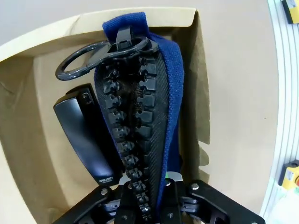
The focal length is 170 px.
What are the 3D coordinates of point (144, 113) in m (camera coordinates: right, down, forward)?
(-0.002, 0.001, 0.082)

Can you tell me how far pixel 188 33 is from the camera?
0.467 ft

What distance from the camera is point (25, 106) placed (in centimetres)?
16.5

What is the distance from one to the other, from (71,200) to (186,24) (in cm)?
26.8

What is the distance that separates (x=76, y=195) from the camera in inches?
8.79

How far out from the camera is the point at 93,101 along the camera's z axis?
0.528ft

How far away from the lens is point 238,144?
231 mm

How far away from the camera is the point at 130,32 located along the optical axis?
0.304 ft

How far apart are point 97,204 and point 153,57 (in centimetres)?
8.7

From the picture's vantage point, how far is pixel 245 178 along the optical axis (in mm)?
245

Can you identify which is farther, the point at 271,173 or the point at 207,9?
the point at 271,173

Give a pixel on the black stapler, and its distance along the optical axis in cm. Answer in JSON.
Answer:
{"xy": [84, 136], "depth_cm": 15.8}

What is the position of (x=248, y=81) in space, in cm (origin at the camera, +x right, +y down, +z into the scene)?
(13.6, -4.3, 21.3)

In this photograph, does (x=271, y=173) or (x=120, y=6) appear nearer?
(x=120, y=6)

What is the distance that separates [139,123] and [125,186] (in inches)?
1.86

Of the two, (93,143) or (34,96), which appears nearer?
(93,143)

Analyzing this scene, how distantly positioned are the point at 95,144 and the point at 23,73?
0.391 ft

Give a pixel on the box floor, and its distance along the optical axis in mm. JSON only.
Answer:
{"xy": [29, 122], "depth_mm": 170}

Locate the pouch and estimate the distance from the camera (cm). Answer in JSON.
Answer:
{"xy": [171, 93], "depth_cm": 8.6}

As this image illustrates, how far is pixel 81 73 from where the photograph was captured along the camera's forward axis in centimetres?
8.8
